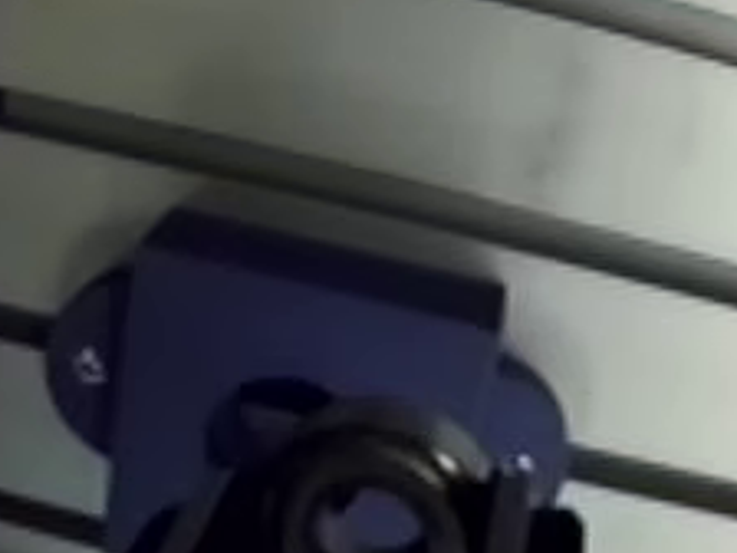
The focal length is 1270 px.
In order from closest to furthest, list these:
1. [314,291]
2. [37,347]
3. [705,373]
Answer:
[314,291]
[705,373]
[37,347]

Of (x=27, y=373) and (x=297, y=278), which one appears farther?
(x=27, y=373)

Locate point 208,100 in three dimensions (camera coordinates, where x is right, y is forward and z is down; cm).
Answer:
(-3.4, 26.2, -3.7)

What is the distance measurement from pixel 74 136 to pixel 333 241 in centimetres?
6.4

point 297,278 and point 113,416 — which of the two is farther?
point 113,416

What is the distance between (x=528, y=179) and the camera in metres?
0.258

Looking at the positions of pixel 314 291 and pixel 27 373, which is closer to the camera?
pixel 314 291

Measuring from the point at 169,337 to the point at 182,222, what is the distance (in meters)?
0.025

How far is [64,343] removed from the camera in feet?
0.903

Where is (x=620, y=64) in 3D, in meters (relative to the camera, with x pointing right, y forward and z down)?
(0.049, 0.247, -0.043)

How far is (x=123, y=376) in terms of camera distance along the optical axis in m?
0.259

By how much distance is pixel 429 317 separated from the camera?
24.6 cm

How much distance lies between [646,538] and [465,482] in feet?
0.421

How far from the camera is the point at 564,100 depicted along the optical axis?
0.252 meters

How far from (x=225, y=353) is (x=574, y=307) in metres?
0.074

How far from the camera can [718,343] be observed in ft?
0.869

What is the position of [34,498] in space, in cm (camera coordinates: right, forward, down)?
(-8.4, 30.2, 5.3)

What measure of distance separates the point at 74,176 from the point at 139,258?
36 millimetres

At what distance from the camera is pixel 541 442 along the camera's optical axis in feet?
0.878

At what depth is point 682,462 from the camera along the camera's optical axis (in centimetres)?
27.5

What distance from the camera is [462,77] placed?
253mm

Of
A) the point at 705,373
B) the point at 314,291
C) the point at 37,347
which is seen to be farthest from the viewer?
the point at 37,347

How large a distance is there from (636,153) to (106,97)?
11.2 cm
